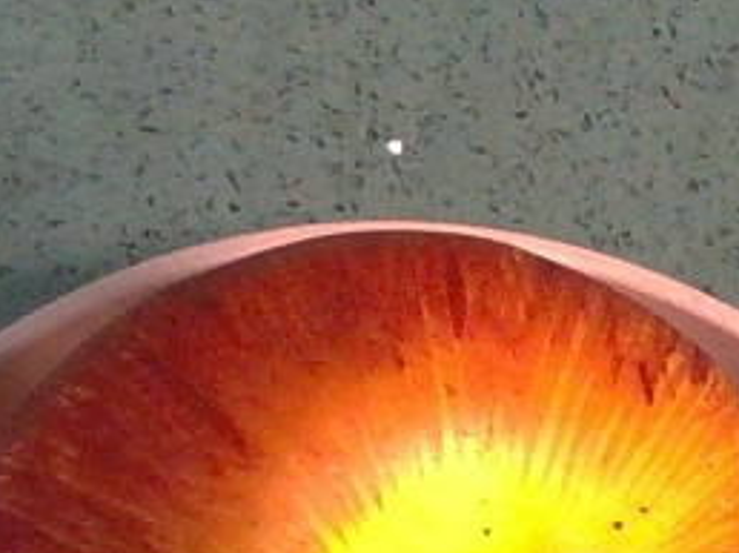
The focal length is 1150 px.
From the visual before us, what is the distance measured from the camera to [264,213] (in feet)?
0.64

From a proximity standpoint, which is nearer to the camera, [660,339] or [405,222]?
[660,339]

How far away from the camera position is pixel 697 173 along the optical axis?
21.0 centimetres

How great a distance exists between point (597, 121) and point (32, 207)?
0.333ft

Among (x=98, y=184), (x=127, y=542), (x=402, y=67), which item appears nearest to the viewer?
(x=127, y=542)

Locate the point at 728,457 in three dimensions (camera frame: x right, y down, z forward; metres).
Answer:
(0.023, 0.012, 0.078)

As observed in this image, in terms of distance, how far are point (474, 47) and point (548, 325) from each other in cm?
14.7

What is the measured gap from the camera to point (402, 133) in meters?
0.21

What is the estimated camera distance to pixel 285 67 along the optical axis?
210mm

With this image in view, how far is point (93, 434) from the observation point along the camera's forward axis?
71mm

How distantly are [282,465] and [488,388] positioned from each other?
0.01m

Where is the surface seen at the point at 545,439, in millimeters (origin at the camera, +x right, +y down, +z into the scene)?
(11, 10, 74)

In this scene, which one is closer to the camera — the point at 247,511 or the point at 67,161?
the point at 247,511

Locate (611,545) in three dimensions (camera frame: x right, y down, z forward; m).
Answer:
(0.015, 0.017, 0.073)

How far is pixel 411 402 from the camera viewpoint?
0.07 meters

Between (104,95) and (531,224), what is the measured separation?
7.8 centimetres

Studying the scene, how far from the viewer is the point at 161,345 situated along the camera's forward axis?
7.5cm

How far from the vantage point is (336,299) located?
0.08m

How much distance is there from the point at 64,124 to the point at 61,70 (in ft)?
0.04

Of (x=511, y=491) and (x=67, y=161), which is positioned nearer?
(x=511, y=491)

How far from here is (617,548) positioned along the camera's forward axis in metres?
0.07

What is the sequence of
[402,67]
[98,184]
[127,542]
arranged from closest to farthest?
[127,542] < [98,184] < [402,67]
